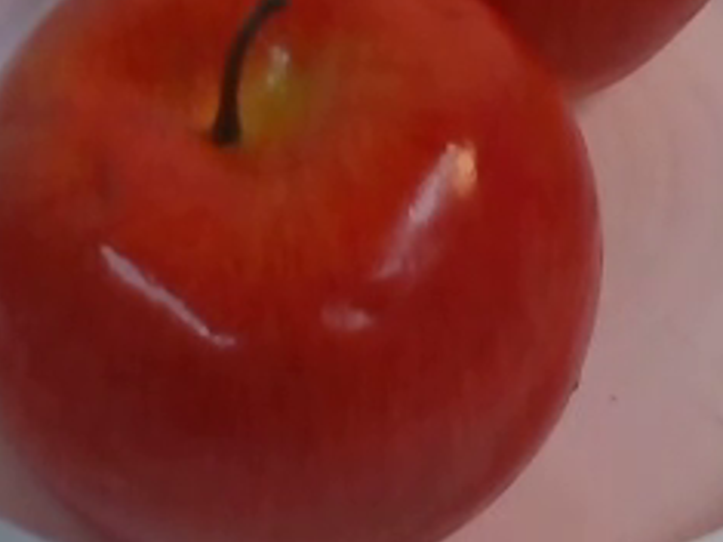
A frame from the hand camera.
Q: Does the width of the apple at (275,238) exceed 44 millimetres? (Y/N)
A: Y.
